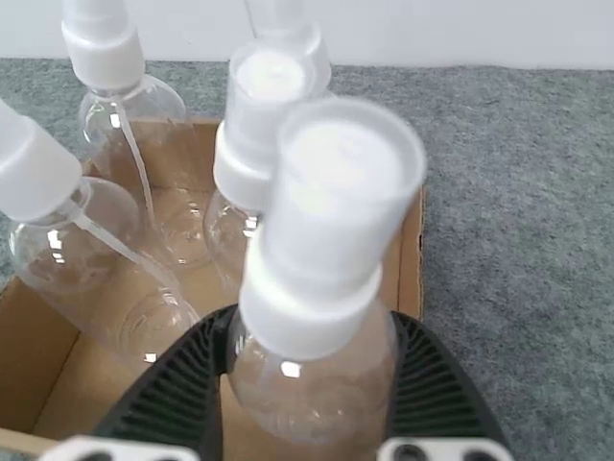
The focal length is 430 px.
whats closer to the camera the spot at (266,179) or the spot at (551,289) The spot at (266,179).
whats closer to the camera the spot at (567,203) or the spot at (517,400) The spot at (517,400).
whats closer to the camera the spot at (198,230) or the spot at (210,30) The spot at (198,230).
